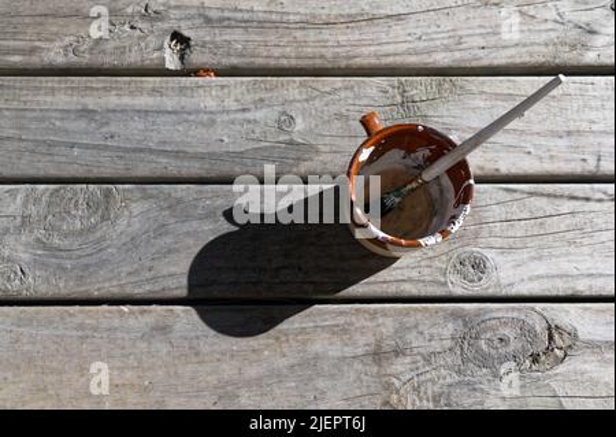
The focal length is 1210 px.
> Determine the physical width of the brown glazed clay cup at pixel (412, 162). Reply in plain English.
My estimate is 0.107 metres.
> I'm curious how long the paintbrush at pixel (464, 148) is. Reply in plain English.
It comes to about 0.198 metres.
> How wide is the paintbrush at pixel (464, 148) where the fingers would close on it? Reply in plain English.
That'd be about 0.010 metres.
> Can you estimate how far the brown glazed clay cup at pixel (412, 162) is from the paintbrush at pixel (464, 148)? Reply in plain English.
Somewhere around 0.080 metres.
